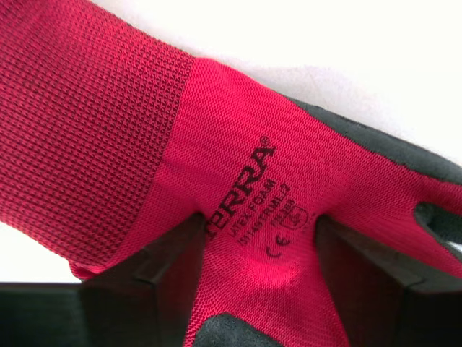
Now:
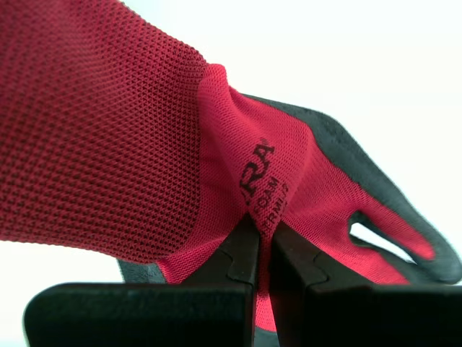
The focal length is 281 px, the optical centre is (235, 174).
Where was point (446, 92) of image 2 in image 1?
out of view
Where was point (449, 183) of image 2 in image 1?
out of view
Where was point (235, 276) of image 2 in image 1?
on the gripper
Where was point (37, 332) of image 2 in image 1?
on the gripper
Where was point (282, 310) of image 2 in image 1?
on the gripper
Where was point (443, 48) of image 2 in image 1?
out of view
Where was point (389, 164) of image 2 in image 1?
out of view
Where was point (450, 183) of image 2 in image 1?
out of view
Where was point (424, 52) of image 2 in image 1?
out of view
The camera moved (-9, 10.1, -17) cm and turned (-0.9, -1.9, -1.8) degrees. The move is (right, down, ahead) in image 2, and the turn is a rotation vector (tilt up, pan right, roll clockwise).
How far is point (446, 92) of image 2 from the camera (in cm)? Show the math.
Match in image 1: out of view, so can't triangulate
Estimated depth ≈ 27.0 cm
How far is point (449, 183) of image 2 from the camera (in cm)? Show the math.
Match in image 1: out of view, so can't triangulate
Estimated depth ≈ 27.6 cm
